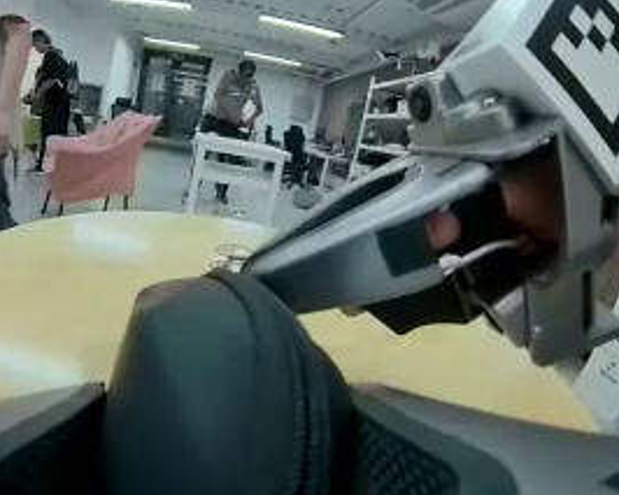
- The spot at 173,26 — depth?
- Approximately 14.3 feet.
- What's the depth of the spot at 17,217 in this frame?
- Depth: 6.3 feet.
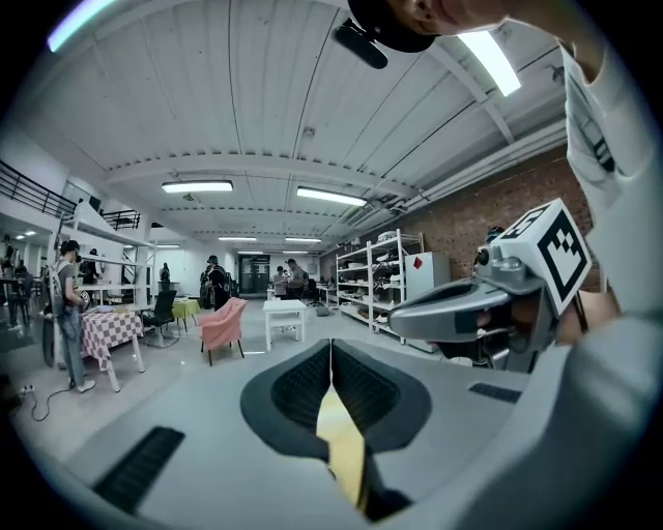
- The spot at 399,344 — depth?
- Approximately 8.1 feet.
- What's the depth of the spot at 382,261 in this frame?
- Depth: 10.0 feet.
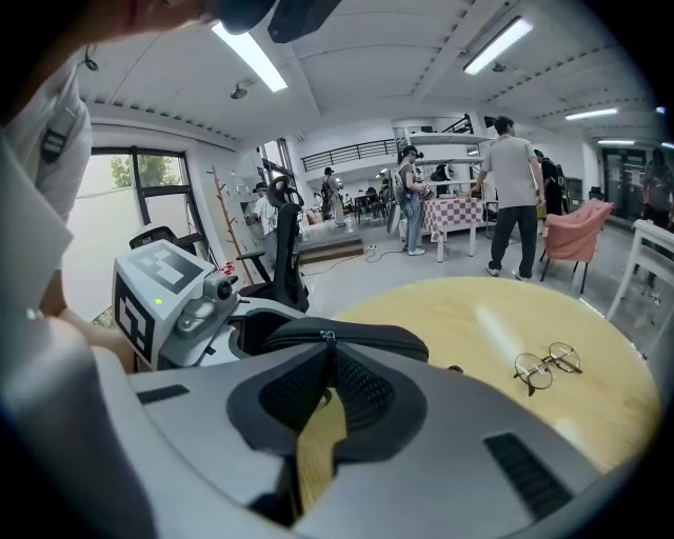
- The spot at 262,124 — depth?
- Approximately 7.7 feet.
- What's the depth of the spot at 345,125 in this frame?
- Depth: 14.9 feet.
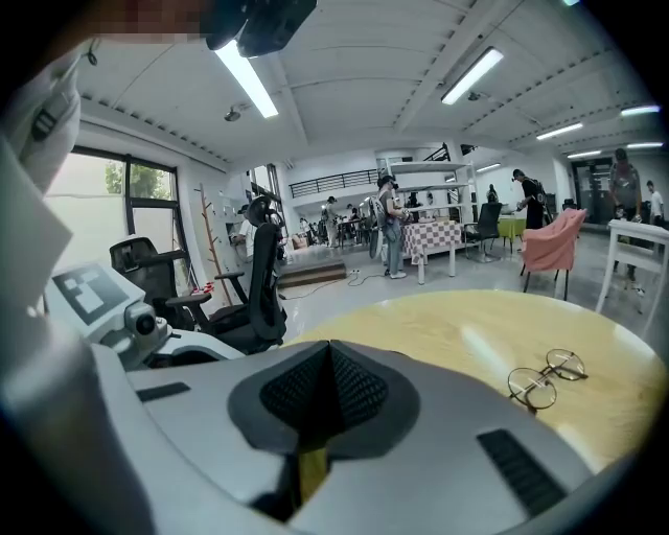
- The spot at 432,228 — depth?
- Approximately 5.7 feet.
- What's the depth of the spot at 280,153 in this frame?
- Depth: 9.3 feet.
